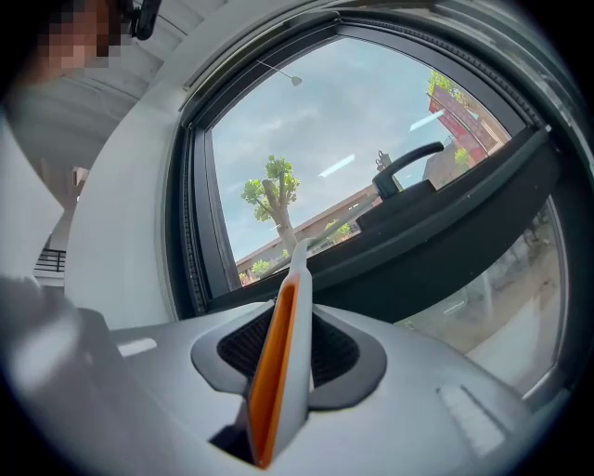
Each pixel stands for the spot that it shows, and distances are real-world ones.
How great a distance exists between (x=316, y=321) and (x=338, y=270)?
0.240ft

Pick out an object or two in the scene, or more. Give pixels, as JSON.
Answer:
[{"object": "squeegee", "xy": [278, 367]}]

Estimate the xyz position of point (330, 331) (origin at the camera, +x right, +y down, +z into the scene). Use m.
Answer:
(0.021, 0.053, 0.067)

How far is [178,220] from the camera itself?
328mm

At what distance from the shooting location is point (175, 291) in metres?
0.256

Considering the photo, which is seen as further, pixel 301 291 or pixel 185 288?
pixel 185 288

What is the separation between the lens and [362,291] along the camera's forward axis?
0.134 m

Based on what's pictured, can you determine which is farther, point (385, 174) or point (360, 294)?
point (385, 174)

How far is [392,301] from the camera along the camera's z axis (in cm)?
12.0

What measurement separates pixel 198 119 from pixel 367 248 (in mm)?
784

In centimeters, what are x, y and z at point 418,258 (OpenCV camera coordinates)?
(12.5, 2.5, 11.2)

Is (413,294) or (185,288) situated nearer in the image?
(413,294)

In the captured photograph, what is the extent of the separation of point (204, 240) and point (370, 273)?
1.210 ft

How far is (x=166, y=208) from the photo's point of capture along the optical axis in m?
0.322

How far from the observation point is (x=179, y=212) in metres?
0.331

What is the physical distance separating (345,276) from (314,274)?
1.63 inches

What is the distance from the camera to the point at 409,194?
0.145 m

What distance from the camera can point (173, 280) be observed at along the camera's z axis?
0.860 feet
